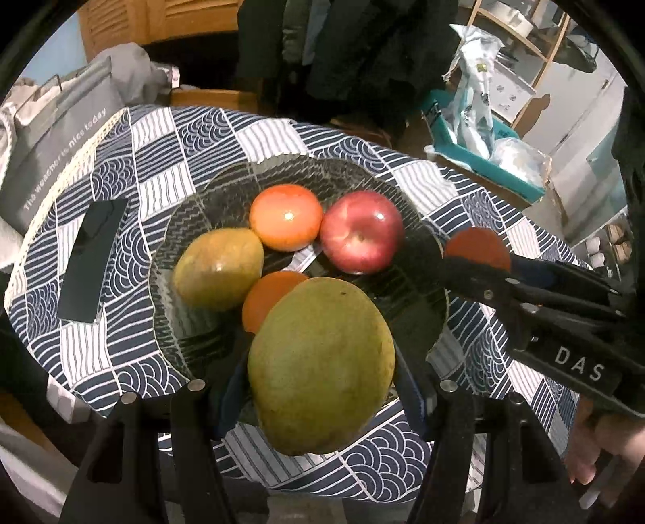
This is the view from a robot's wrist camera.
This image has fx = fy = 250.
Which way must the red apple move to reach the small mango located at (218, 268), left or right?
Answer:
Left
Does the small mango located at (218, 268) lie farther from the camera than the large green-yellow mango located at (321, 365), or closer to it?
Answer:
Farther
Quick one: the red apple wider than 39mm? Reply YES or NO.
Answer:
YES
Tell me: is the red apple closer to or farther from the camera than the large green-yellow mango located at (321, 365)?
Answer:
Farther
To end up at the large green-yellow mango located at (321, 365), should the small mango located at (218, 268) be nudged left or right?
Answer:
Right
